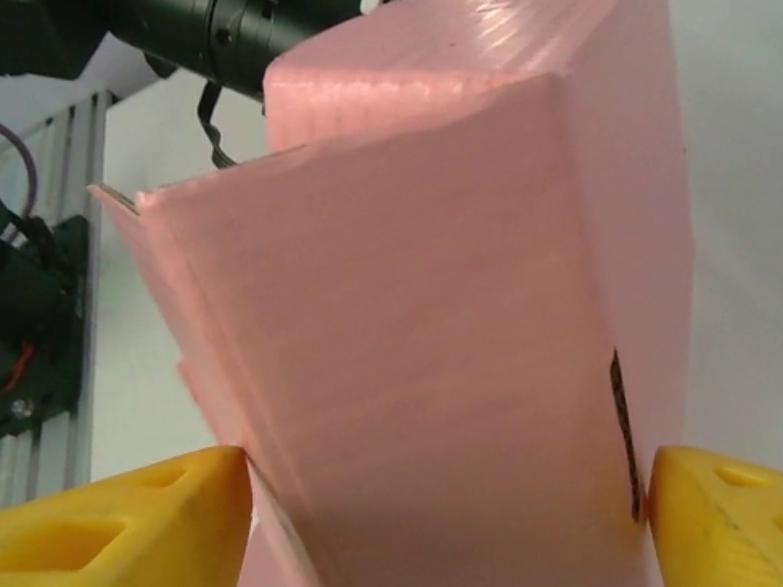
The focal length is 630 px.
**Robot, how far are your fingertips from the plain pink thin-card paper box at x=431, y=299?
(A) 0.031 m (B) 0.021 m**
(A)

